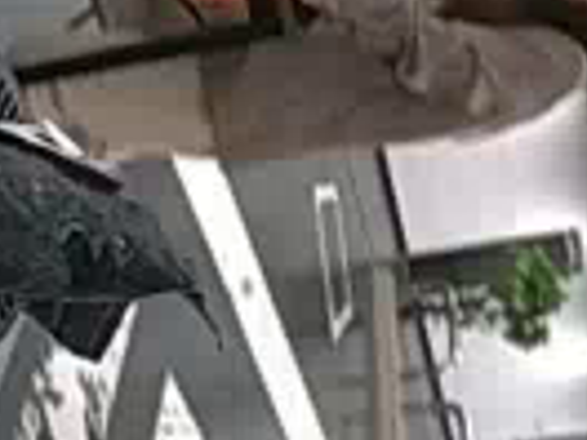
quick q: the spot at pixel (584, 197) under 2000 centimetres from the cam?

Yes

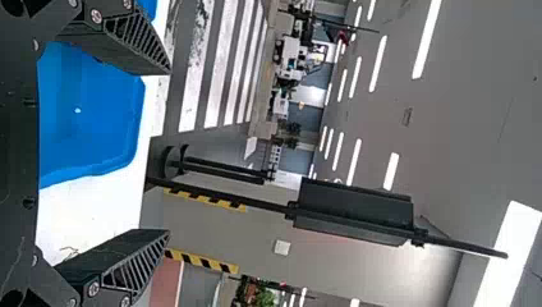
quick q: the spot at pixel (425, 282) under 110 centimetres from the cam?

No

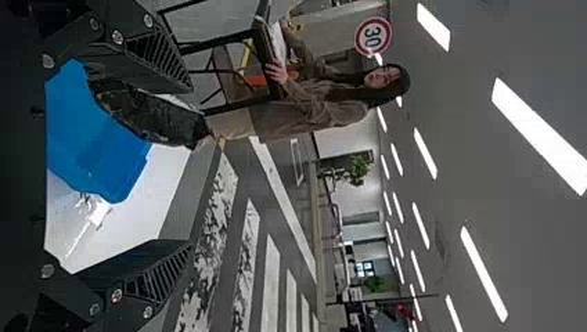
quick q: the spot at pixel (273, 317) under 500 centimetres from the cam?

Yes

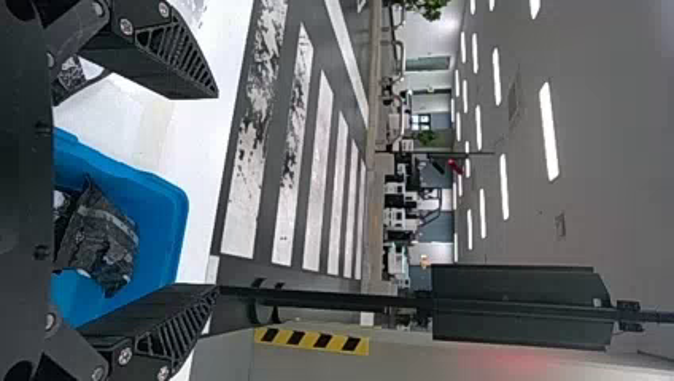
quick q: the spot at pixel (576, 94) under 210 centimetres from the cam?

No

